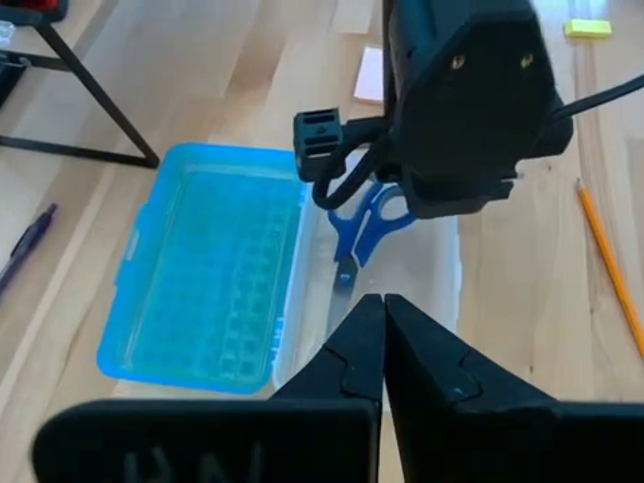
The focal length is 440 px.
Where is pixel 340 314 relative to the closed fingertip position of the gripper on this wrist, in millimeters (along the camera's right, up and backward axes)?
(1, -40, -250)

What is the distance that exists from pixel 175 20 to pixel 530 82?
1.674 ft

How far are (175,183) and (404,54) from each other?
11.51 inches

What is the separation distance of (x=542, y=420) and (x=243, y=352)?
1.107 feet

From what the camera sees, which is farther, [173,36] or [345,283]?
[173,36]

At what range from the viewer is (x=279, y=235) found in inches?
15.66

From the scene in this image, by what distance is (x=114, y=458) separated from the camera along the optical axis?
1.45 inches

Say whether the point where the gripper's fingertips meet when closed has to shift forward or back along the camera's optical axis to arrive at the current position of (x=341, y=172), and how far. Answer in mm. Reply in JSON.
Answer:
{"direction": "forward", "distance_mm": 178}

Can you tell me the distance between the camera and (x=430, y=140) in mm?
176

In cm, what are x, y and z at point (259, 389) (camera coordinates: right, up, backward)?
(-4.8, -11.6, -33.9)

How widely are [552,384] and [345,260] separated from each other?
0.19m

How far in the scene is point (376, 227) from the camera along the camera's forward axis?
0.37m

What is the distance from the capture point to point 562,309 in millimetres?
358

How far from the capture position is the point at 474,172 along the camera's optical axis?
0.19 meters

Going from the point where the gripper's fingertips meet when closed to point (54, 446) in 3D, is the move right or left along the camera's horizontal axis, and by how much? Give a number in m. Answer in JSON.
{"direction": "left", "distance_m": 0.037}

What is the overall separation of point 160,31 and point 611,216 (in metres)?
0.54

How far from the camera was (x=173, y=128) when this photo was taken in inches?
18.32

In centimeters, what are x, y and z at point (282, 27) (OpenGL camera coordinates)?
(-4.7, 25.8, -52.6)

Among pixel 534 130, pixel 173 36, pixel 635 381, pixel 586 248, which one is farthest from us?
pixel 173 36

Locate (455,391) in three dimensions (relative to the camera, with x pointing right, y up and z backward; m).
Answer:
(0.019, -0.022, -0.061)

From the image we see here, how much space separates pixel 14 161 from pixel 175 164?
18.8cm

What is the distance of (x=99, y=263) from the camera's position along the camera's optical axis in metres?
0.40

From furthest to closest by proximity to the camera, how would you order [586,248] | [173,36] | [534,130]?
[173,36]
[586,248]
[534,130]

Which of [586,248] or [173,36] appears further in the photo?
[173,36]

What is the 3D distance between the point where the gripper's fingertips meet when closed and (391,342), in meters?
0.02

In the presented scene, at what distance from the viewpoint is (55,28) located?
0.32m

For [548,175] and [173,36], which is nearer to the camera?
[548,175]
